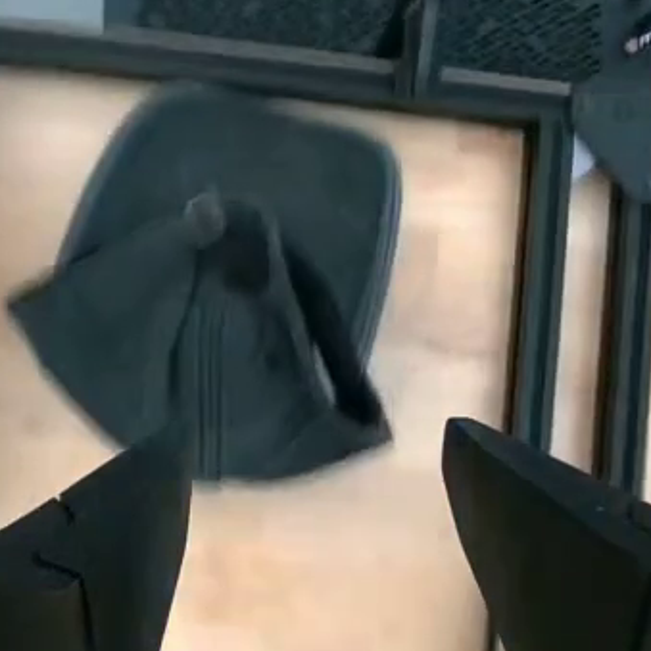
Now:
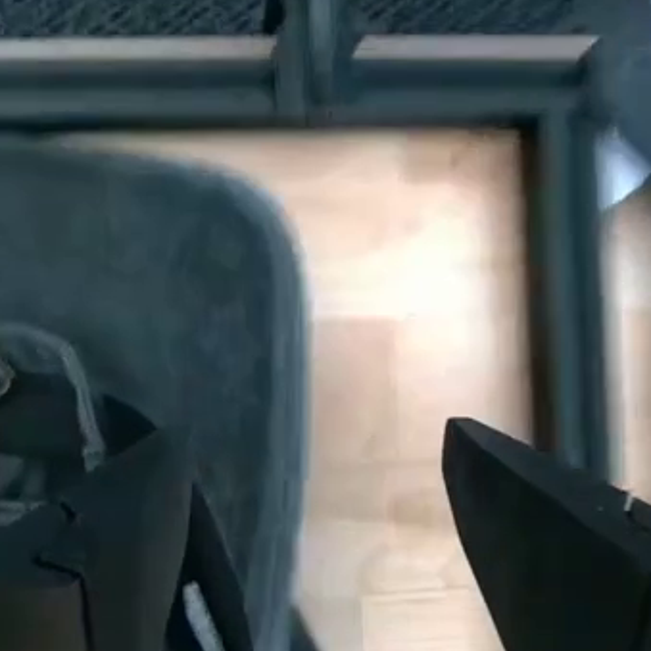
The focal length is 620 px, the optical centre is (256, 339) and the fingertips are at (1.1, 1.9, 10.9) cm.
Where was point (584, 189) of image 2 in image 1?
[559, 168]
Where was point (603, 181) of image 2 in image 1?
[569, 164]
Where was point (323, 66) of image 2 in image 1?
[422, 80]
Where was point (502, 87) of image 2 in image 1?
[521, 104]
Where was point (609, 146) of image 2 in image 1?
[573, 145]
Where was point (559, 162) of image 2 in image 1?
[547, 151]
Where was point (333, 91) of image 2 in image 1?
[426, 94]
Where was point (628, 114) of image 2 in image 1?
[586, 129]
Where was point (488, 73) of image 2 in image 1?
[512, 95]
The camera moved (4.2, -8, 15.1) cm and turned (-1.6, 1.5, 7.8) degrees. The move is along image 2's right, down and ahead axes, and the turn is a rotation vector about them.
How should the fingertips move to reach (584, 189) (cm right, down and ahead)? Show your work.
In image 1: (559, 168)
Lens distortion: small
With the camera's turn undone = (559, 168) rotated by (1.6, -1.5, -7.8) degrees = (515, 113)
Shift in y = 113 - 189 = -76 px
Pixels from centre = 113 - 339 = -226 px
Depth = (focal length * move down - pixels from centre * move ahead) / shift = (620 * (-8) - (-226) * 15.1) / (-76) = (-4960 - (-3412.6)) / (-76) = -1547.4 / (-76) = 20.4 cm
Right of the camera = (x - centre x) * depth / focal length = (584 - 256) * 20.4 / 620 = 10.8 cm
Down from the camera = (y - centre y) * depth / focal length = (189 - 339) * 20.4 / 620 = -4.9 cm
Offset = (right, down, depth) - fingertips = (10.8, -4.9, 20.4) - (1.1, 1.9, 10.9) = (9.7, -6.8, 9.5) cm
Would closing now pinch that exact spot? no
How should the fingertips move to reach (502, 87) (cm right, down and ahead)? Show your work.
In image 1: (521, 104)
Lens distortion: small, but the parallax is too slight for a reliable depth
Estimated depth ~ 19.1 cm
Right of the camera = (x - centre x) * depth / focal length = (502 - 256) * 19.1 / 620 = 7.6 cm
Down from the camera = (y - centre y) * depth / focal length = (87 - 339) * 19.1 / 620 = -7.8 cm
Offset = (right, down, depth) - fingertips = (7.6, -7.8, 19.1) - (1.1, 1.9, 10.9) = (6.5, -9.7, 8.2) cm
Would closing now pinch that exact spot? no
